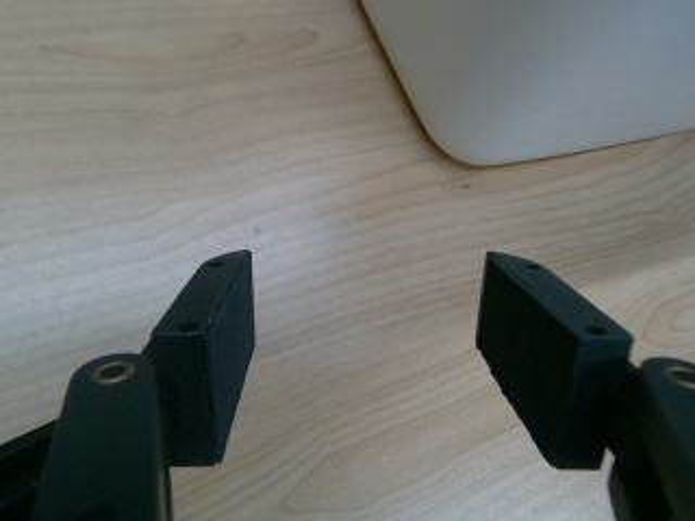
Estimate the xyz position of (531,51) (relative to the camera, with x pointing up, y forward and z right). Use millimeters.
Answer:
(85, 194, 74)

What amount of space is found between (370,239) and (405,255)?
18mm

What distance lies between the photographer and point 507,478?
0.201m

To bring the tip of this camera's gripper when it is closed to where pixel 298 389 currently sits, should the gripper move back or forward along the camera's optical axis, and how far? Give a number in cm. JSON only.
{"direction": "forward", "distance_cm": 7.5}

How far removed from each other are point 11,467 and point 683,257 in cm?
33.6

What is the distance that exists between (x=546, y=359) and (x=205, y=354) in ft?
0.185

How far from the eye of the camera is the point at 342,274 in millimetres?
214

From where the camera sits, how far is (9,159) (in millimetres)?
187

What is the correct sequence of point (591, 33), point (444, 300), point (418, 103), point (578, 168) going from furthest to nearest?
point (578, 168)
point (418, 103)
point (444, 300)
point (591, 33)

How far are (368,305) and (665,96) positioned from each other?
0.197 m

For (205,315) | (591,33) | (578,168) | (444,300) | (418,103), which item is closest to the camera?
(205,315)

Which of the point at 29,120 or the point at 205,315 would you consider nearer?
the point at 205,315

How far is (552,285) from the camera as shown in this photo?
8.9cm

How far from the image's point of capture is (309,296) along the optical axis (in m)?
0.205

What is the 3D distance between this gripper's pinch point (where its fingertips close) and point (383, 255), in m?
0.113

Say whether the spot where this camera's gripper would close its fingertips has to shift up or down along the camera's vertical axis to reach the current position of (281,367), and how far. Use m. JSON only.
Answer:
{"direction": "down", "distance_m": 0.036}

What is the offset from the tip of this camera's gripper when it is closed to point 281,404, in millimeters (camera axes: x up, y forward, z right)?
(-49, 70, -29)

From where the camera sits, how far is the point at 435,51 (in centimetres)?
23.0

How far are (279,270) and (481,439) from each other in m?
0.113

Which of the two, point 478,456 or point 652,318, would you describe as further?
point 652,318

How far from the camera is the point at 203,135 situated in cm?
22.1

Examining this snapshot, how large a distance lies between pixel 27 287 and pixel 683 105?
1.131ft

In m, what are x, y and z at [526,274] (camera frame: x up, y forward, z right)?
(-0.003, 0.093, 0.034)

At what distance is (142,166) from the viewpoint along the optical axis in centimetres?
20.5

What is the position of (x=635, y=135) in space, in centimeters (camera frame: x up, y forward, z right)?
(7.7, 29.9, 17.7)

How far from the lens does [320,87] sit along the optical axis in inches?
10.03
